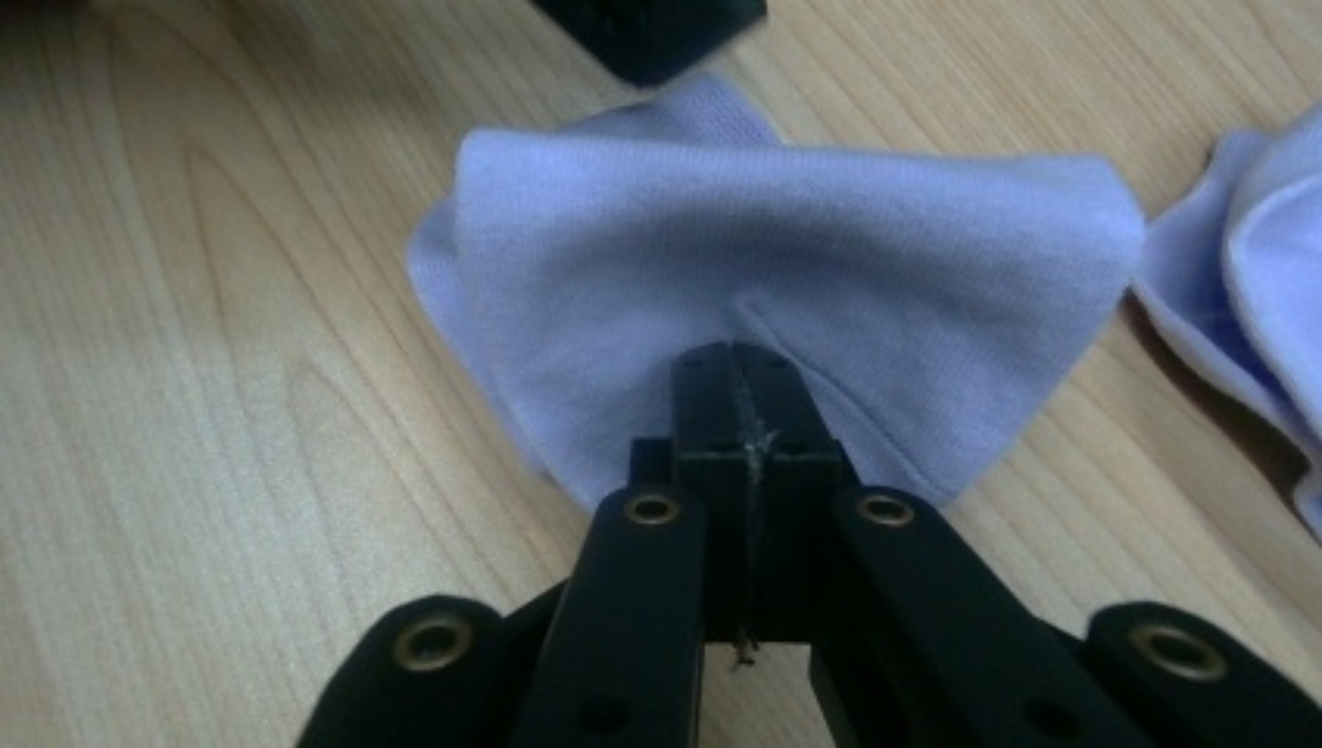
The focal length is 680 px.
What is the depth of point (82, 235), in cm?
11.6
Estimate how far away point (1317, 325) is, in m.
0.105
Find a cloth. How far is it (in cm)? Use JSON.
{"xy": [640, 235], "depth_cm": 7.6}
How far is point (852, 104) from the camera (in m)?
0.141
